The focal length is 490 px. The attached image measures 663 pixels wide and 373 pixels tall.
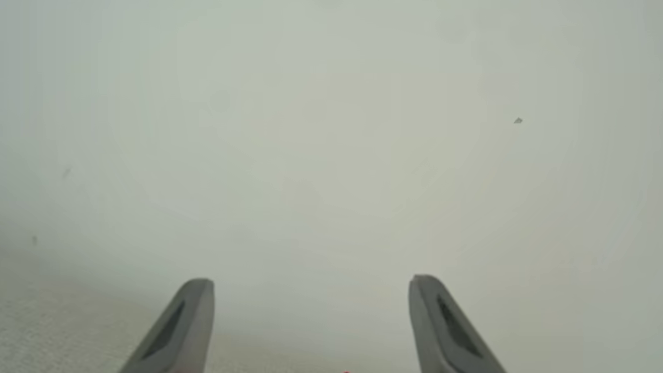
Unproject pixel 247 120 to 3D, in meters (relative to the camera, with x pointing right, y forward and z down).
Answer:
(-0.077, 0.465, -0.059)

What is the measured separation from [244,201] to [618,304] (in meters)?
0.402

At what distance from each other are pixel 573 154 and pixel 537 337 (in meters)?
0.201

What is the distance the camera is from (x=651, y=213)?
463 millimetres

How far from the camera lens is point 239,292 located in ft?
1.707

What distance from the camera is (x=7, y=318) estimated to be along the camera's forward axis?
30.2 cm

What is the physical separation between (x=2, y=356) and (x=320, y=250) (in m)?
0.296

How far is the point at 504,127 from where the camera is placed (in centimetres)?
45.1

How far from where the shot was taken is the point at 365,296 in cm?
51.2

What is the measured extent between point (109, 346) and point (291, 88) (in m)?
0.266

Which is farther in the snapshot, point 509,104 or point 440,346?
point 509,104

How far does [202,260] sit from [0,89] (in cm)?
24.5

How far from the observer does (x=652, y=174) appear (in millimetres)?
453

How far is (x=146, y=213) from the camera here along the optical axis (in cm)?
49.9

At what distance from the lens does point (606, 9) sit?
41.9cm

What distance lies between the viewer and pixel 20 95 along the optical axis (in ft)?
1.547

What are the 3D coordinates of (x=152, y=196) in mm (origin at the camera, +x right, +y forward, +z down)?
(-180, 493, 10)

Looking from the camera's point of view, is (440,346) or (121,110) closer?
(440,346)

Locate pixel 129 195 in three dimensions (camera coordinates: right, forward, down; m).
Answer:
(-0.204, 0.494, 0.009)

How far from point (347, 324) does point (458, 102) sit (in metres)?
0.255

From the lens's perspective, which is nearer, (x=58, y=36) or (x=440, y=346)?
(x=440, y=346)
